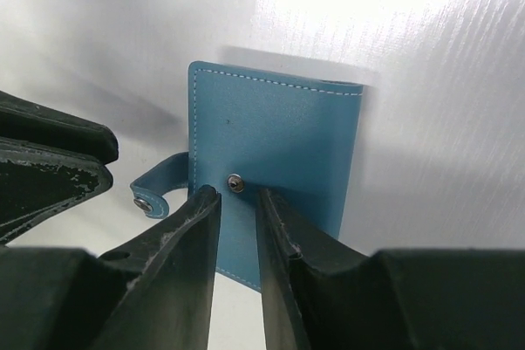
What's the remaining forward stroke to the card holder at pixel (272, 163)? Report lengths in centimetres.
approximately 1.0 cm
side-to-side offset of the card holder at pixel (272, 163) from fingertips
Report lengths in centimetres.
right 1.5 cm
